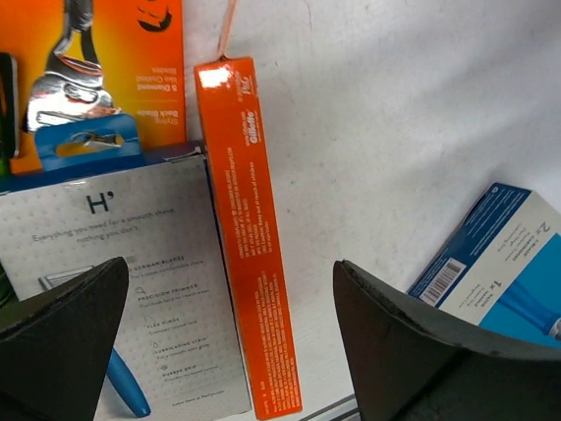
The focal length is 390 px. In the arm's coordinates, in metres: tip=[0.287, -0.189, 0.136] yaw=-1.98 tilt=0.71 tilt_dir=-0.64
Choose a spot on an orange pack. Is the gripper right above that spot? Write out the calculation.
Orange pack: at (96, 47)
Spot straight below the gripper: (224, 250)
Offset right in the picture ≈ -0.061 m
Offset up in the picture ≈ 0.098 m
Picture right, in the arm's axes = (cos(yaw), sin(yaw)) = (cos(-1.98), sin(-1.98)) = (-0.398, -0.917)
Picture up, in the arm's axes = (-sin(yaw), cos(yaw)) = (0.917, -0.398)
Move = offset right × picture right + offset up × picture up = -0.061 × (-0.398, -0.917) + 0.098 × (0.917, -0.398) = (0.114, 0.017) m
Target = tip + move = (0.287, -0.189) + (0.114, 0.017) = (0.401, -0.172) m
Distance to move = √(0.114² + 0.017²) = 0.115 m
Lined up (within 0.02 m)? 0.115 ≥ 0.02, so no
